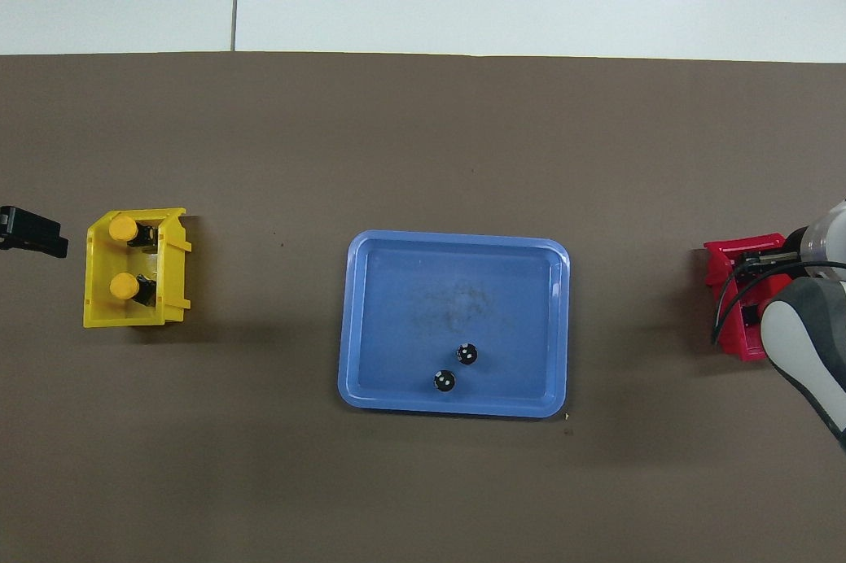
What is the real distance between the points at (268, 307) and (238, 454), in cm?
22.0
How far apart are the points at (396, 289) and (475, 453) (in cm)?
27.4
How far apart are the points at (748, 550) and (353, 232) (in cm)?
75.6
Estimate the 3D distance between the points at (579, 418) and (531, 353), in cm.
12.1
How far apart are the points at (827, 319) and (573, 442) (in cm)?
43.4
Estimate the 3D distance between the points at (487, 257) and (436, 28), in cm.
39.0
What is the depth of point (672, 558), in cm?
81.3
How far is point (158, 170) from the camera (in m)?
0.881
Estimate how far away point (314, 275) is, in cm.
86.4
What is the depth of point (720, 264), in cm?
82.2
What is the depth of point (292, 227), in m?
0.875
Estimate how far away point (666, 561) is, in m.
0.812
